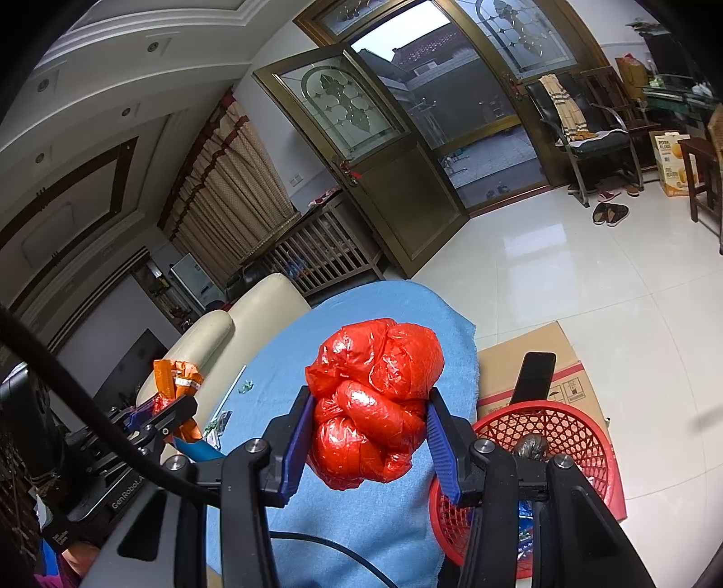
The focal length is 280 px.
Question: Estimate the camera's range to the spot at 171,294.
Answer: Roughly 3.69 m from the viewpoint.

Question: Say the depth of the spot at 411,201.
Answer: Depth: 2.14 m.

Question: Based on this photo, what's the distance between the spot at 227,348 and the spot at 307,138?
Answer: My estimate is 1.55 m.

